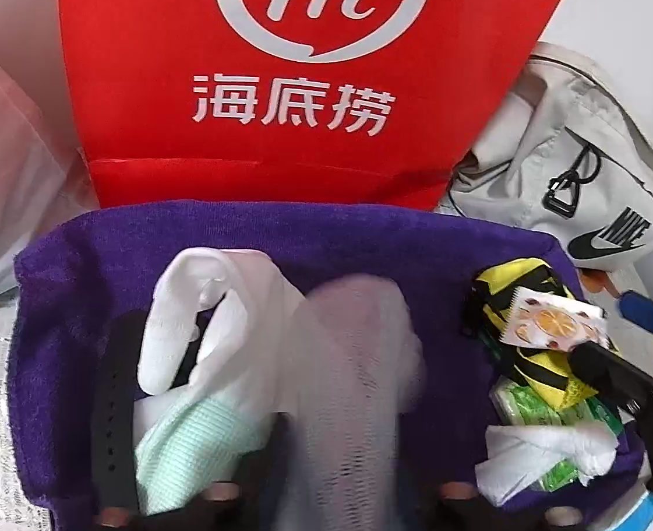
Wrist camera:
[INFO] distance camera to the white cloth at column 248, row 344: 4.6 inches
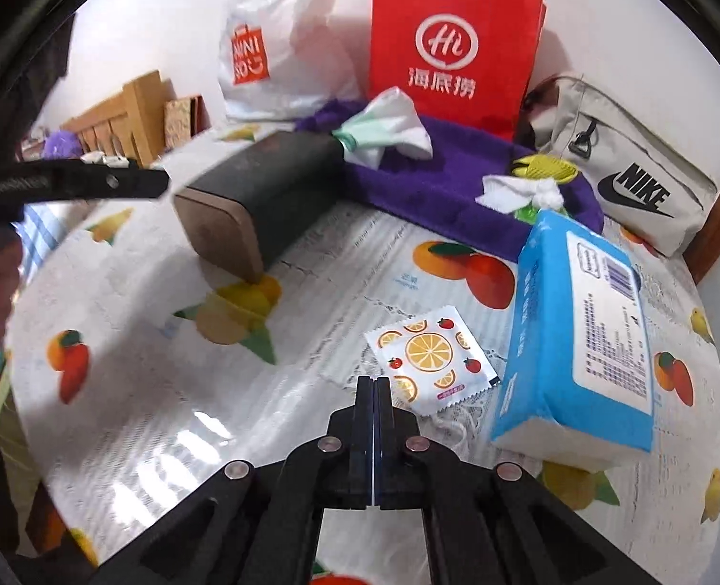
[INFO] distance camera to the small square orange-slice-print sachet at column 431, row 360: 6.5 inches
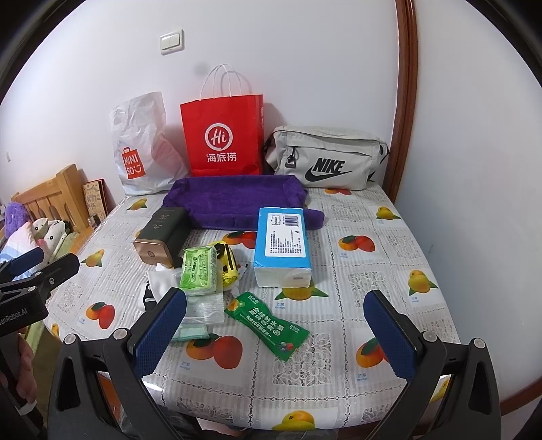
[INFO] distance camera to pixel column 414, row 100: 19.3 inches
